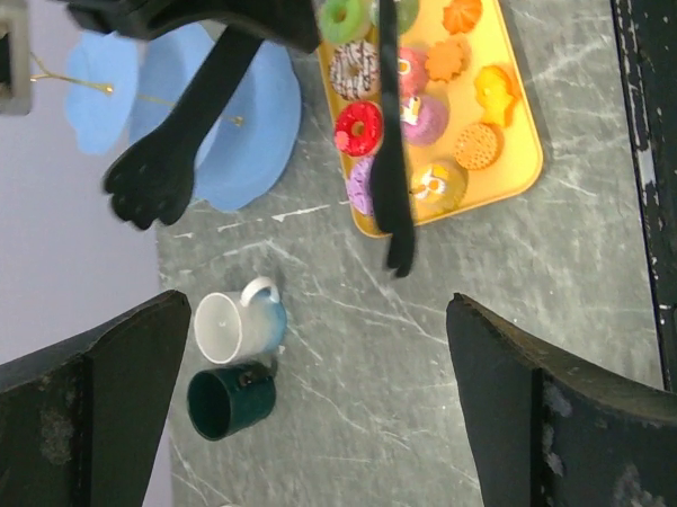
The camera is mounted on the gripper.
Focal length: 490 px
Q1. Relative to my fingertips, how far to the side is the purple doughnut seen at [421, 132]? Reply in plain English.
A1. Measured left/right from the fingertips, the purple doughnut seen at [421, 132] sits 0.09 meters right.

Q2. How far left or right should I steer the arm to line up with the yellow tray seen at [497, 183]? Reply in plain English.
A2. The off-center distance of the yellow tray from the gripper centerline is 0.17 meters right.

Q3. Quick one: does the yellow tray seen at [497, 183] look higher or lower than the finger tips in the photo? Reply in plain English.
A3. In the photo, the yellow tray seen at [497, 183] appears higher than the finger tips.

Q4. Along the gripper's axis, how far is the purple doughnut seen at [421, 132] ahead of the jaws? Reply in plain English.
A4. The remaining forward travel before the fingers are even with the purple doughnut seen at [421, 132] is 0.33 meters.

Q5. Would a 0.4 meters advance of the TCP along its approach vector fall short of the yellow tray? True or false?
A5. False

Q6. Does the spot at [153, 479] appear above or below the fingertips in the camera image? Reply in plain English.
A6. In the camera image, the spot at [153, 479] is below the fingertips.

